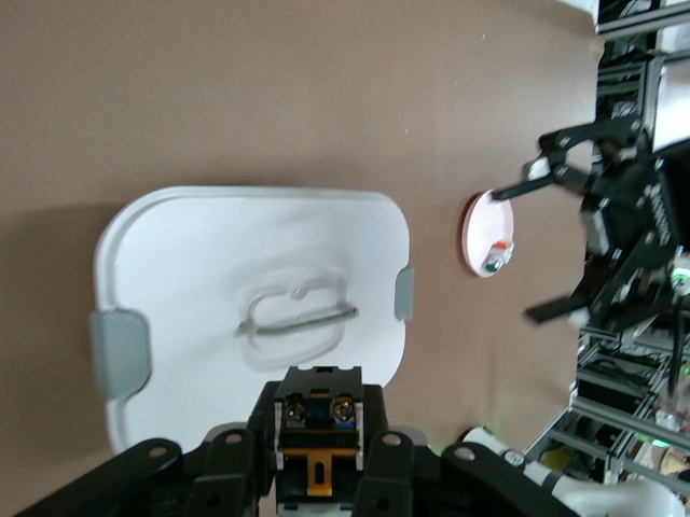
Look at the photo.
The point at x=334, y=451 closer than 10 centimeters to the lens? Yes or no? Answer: no
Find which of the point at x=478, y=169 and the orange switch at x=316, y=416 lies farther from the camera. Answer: the point at x=478, y=169
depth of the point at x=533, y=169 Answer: 34 centimeters
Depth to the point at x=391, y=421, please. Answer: 77 centimeters
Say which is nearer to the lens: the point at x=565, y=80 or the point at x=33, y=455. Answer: the point at x=33, y=455
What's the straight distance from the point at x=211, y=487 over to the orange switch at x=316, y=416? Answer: 5 centimeters
